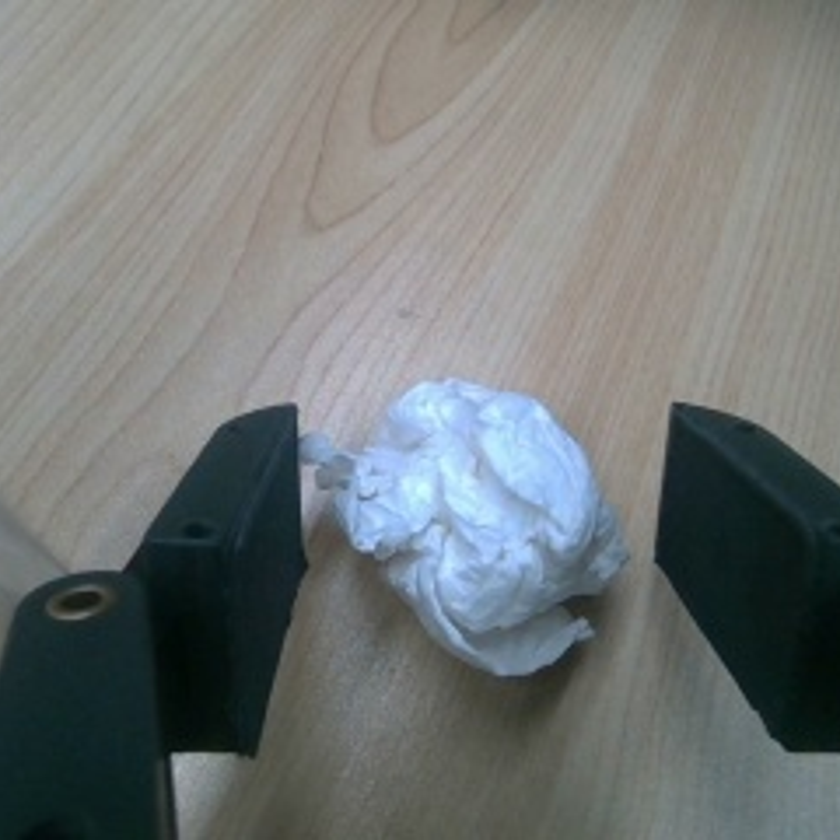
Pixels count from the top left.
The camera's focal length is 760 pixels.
The real-world width of the crumpled white paper ball is close to 0.030 m.
